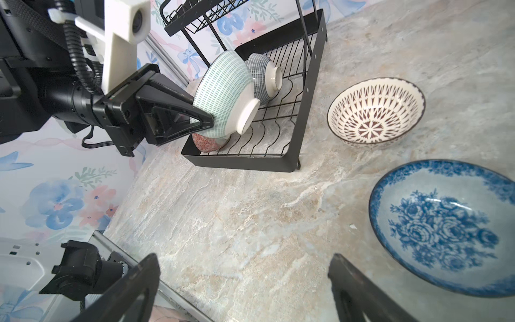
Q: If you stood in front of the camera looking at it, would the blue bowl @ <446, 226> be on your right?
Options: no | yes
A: no
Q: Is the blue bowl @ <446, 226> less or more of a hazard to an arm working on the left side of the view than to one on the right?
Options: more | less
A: less
